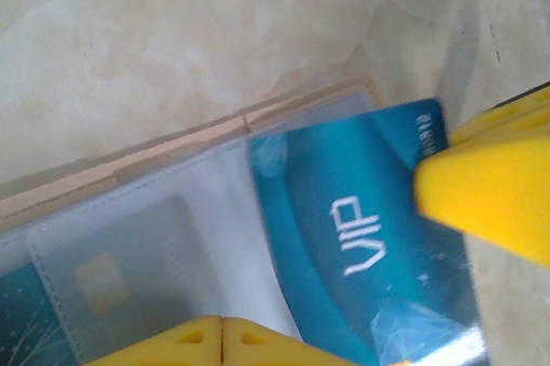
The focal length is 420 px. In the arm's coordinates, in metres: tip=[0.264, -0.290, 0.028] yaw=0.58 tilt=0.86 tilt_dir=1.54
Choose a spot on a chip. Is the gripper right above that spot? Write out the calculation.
Chip: pixel (113, 267)
Where the gripper would land: (189, 331)
Error right in the image ≈ -0.021 m
Error up in the image ≈ 0.015 m
Image right, in the arm's axes = (cos(yaw), sin(yaw)) = (cos(0.58), sin(0.58)) = (0.836, 0.548)
Image up, in the arm's axes = (-sin(yaw), cos(yaw)) = (-0.548, 0.836)
Move = error right × image right + error up × image up = -0.021 × (0.836, 0.548) + 0.015 × (-0.548, 0.836) = (-0.026, 0.001) m
Goal = tip + move = (0.264, -0.290) + (-0.026, 0.001) = (0.238, -0.289) m
Distance to move = √((-0.026)² + 0.001²) = 0.026 m
Lined up (within 0.02 m)? 0.026 ≥ 0.02, so no
